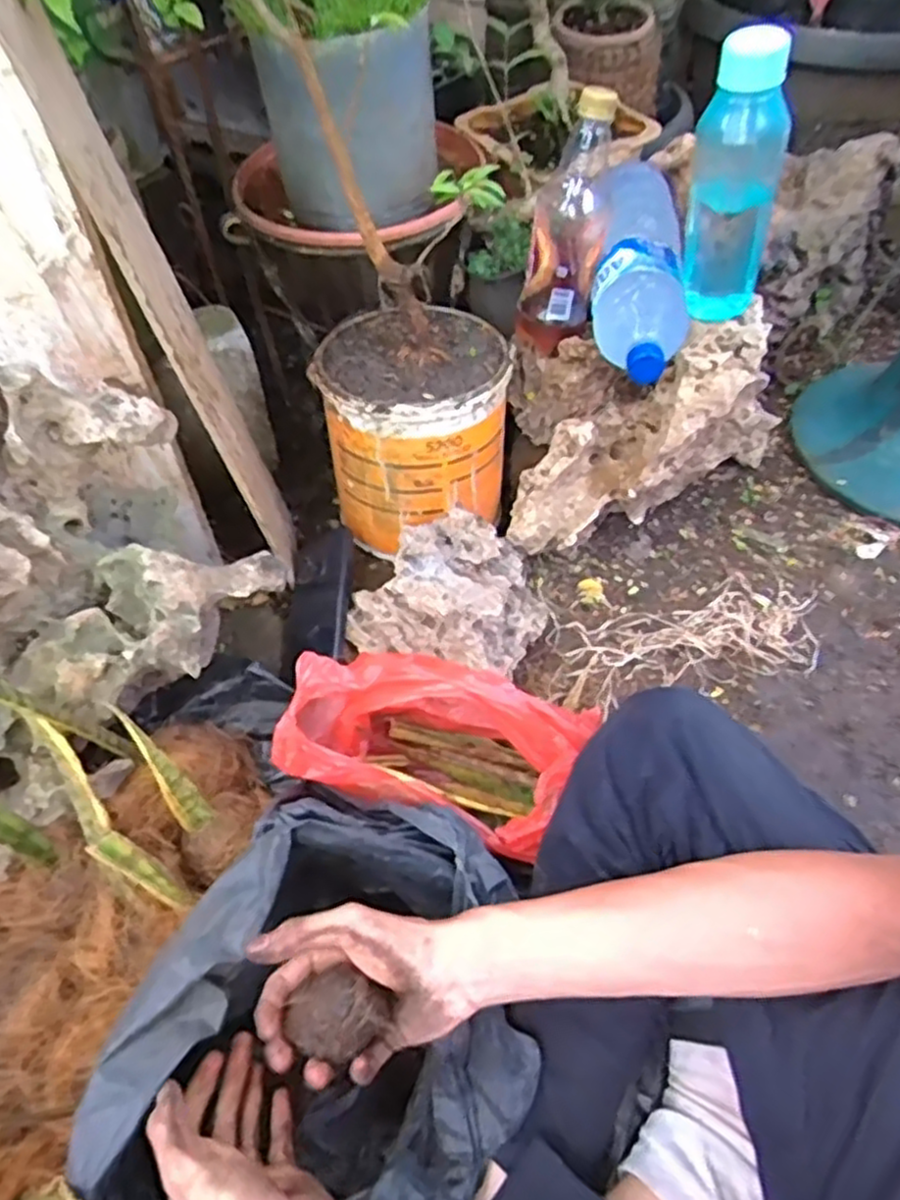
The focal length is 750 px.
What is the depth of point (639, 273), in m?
0.687
